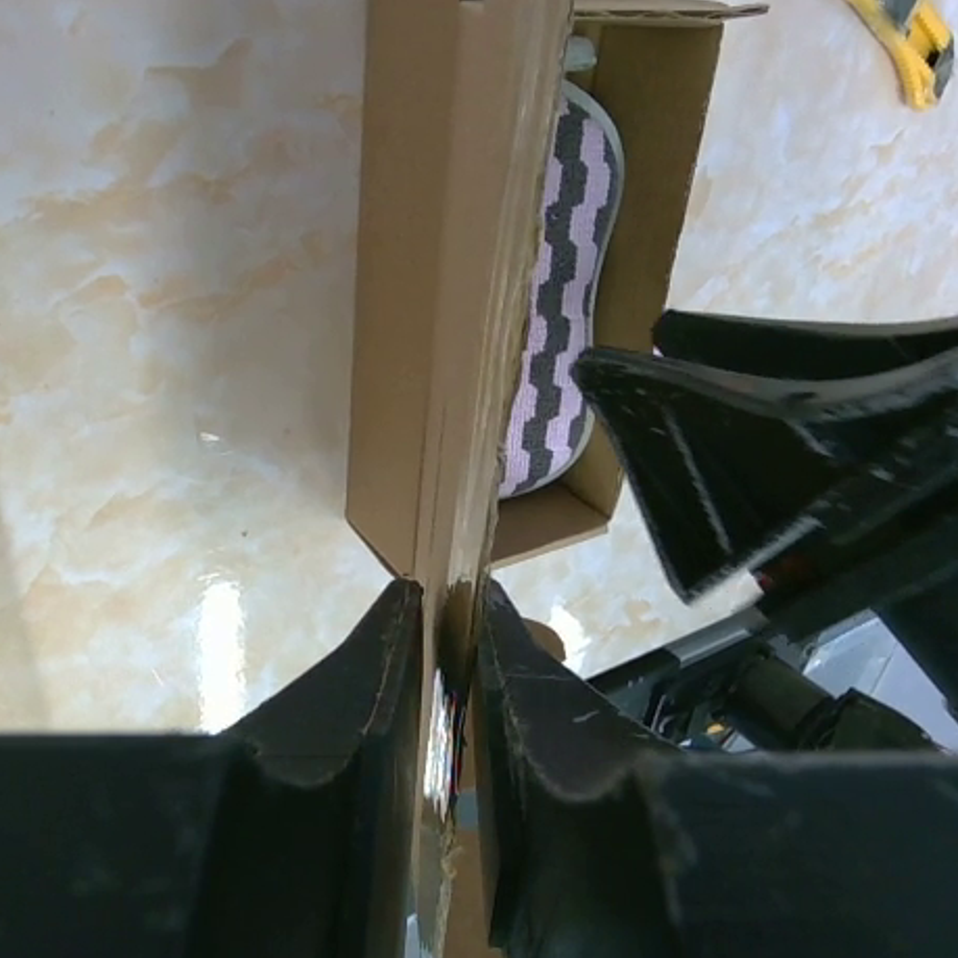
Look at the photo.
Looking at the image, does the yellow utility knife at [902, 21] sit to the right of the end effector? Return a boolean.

True

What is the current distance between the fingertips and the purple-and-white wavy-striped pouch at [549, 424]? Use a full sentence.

The distance from the fingertips to the purple-and-white wavy-striped pouch at [549, 424] is 164 mm.

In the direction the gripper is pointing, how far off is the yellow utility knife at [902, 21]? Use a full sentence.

The remaining forward travel before the fingers are even with the yellow utility knife at [902, 21] is 303 mm.

